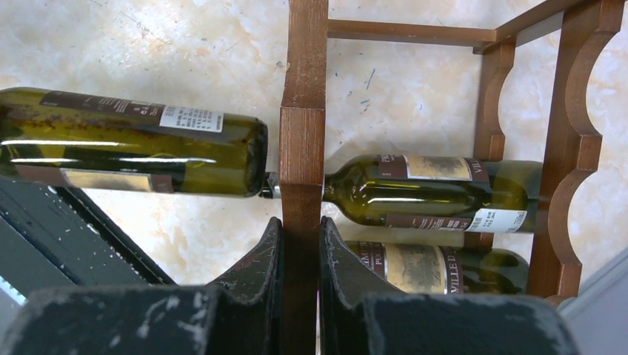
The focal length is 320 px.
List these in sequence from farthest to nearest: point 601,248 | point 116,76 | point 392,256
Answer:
point 601,248, point 116,76, point 392,256

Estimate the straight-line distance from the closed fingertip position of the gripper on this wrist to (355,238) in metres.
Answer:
0.239

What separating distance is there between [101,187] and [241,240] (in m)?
0.171

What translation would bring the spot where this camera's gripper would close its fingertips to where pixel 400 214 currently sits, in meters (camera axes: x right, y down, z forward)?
(0.083, 0.011, 0.145)

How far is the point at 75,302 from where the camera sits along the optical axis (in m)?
0.034

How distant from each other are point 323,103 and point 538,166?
0.959ft

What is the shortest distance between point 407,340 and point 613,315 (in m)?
0.563

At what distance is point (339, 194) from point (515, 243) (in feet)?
0.789

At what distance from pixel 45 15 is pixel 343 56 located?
1.058 ft

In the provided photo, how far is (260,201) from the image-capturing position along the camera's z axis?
373 millimetres

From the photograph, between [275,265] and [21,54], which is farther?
[21,54]

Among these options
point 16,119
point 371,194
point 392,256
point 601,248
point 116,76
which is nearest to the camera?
point 16,119

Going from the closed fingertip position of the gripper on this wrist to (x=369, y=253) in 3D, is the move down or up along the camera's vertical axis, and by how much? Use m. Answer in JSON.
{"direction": "down", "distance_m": 0.055}

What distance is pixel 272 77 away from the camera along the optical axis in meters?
0.356

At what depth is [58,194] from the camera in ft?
1.191

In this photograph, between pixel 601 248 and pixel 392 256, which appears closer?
pixel 392 256

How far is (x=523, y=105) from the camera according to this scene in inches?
14.70

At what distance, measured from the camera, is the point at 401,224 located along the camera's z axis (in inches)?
11.86

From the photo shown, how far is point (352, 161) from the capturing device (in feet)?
1.040

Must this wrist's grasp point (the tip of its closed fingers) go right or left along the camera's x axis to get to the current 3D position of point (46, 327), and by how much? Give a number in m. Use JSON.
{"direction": "left", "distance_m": 0.024}

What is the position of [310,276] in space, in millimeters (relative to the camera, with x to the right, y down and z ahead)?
(-1, 38, 125)

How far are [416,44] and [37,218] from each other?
0.476 m

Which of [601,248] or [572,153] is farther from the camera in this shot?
[601,248]

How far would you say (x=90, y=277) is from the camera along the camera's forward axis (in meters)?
0.374

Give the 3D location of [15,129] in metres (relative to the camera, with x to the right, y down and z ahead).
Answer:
(-0.202, -0.034, 0.214)

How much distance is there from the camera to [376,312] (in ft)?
0.108

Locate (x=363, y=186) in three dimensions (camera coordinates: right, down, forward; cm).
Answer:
(4.6, 0.6, 29.6)
